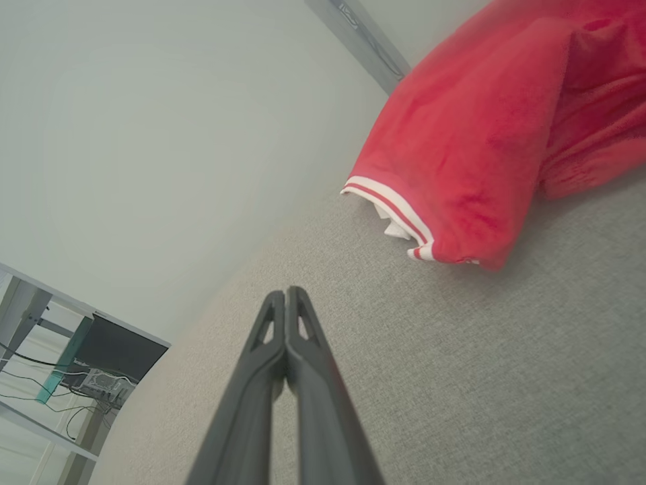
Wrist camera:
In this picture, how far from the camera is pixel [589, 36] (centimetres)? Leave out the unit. 17.0
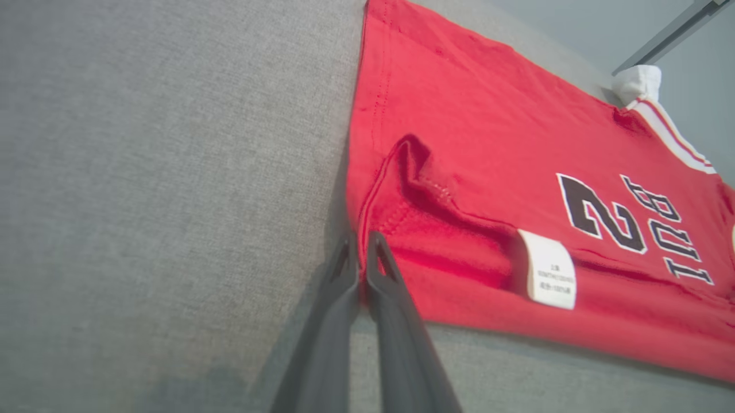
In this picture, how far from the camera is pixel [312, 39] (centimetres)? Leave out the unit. 17.1
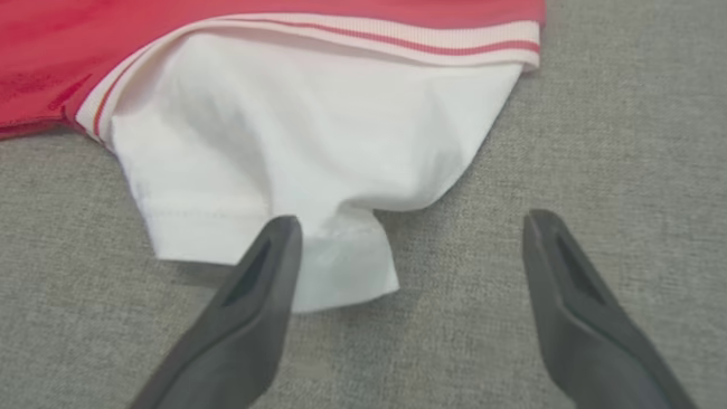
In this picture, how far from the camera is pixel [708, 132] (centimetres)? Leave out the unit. 15.1
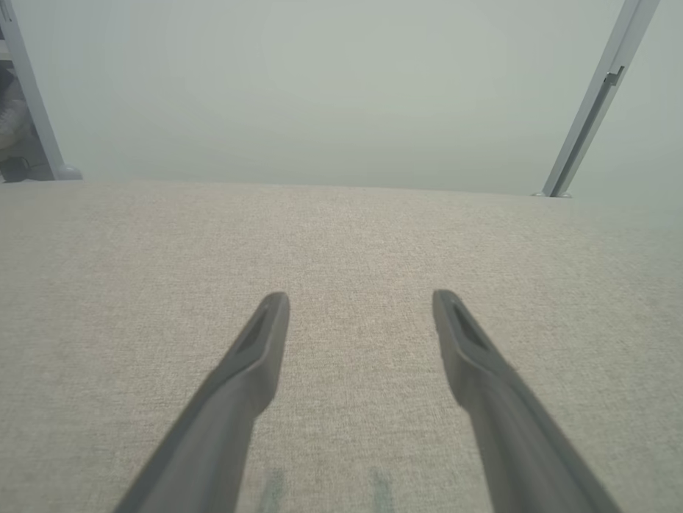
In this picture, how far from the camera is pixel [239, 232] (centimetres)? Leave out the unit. 31.5
